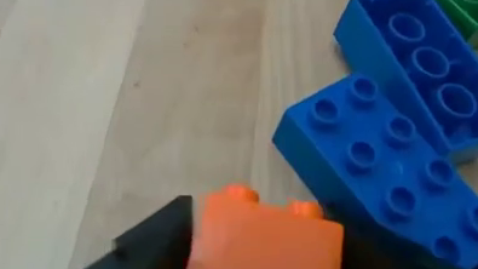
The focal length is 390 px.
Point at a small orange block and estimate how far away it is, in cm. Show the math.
Location: (266, 255)
Endpoints: (192, 239), (341, 264)
Apparent span = sqrt((341 - 192)**2 + (264 - 239)**2) = 151 px
Real span ~ 3.3 cm
Distance = focal length * real span / apparent span = 390 * 3.3 / 151 = 8.5 cm
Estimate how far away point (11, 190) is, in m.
0.11
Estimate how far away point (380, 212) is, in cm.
10.2
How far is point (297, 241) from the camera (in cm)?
8.7
